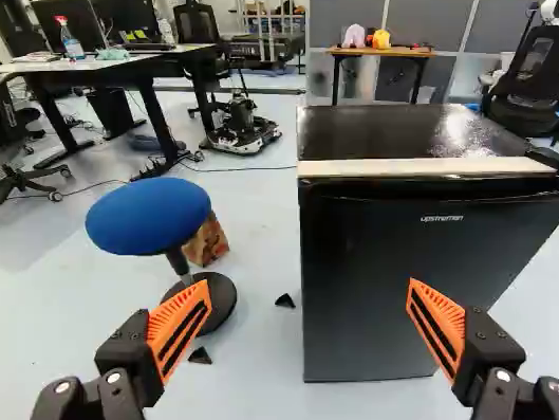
Which is the far one, the surface at x=51, y=174 or the surface at x=77, y=124?
surface at x=77, y=124
how far between the surface at x=107, y=225 and the surface at x=77, y=124
(in cm)
347
What depth does the camera see the surface at x=107, y=225 at in cm?
66
What depth does the camera see the surface at x=515, y=18 at in cm?
225
Depth reading at the surface at x=539, y=302 in cm?
95
Tell me the distance from the viewpoint to the surface at x=337, y=296. (in cm)
52
